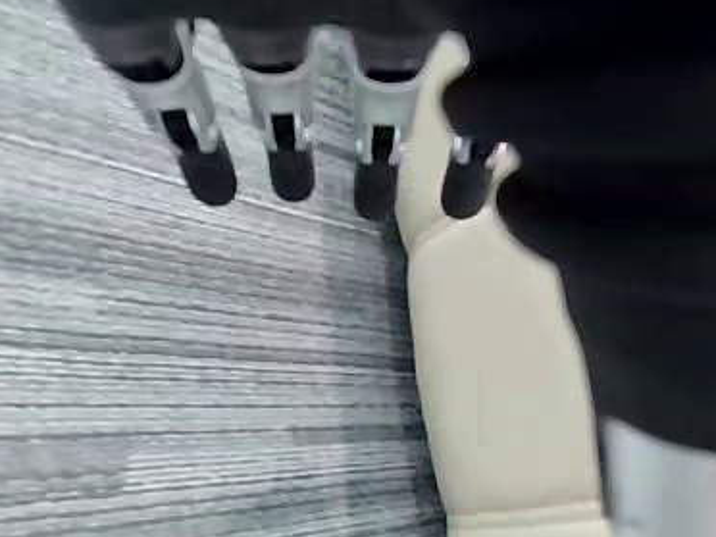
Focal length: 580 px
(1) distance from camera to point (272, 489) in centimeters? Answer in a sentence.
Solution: The photo places point (272, 489) at a depth of 37.3 cm.
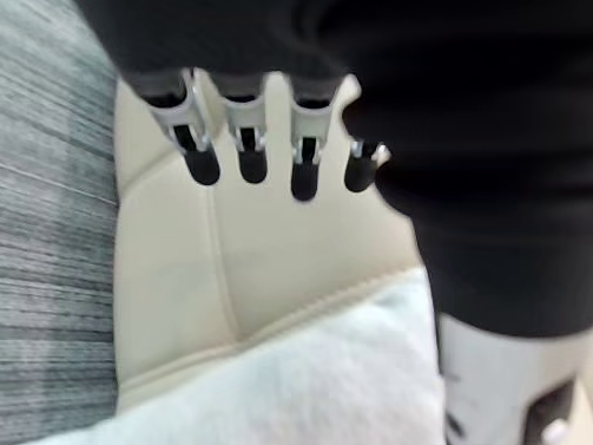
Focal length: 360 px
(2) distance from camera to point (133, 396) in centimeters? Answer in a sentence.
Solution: The photo places point (133, 396) at a depth of 29.5 cm.
